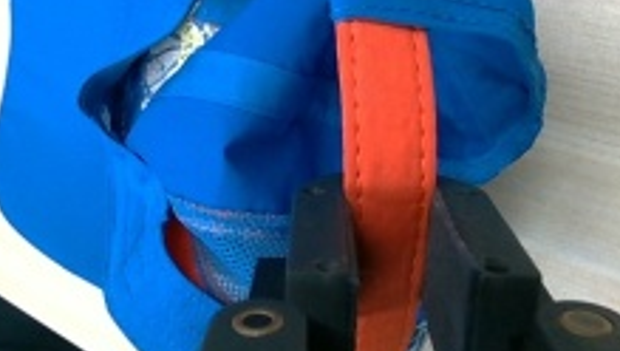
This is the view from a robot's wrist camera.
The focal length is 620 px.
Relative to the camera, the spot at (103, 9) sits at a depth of 24.5 cm.
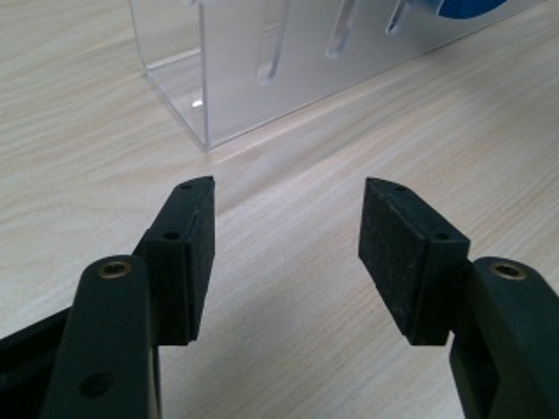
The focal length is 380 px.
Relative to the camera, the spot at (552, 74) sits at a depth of 24.3 cm.
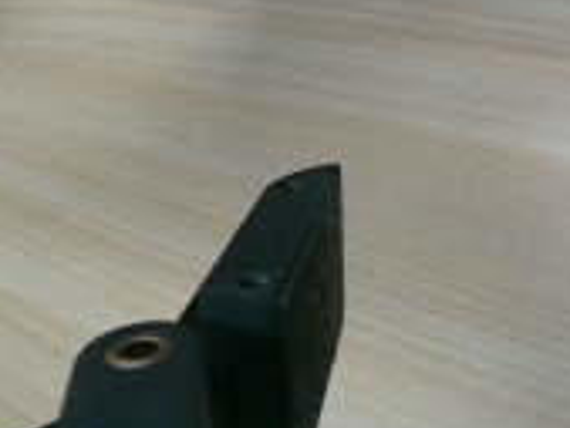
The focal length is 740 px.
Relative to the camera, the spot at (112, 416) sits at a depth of 6.3 cm.
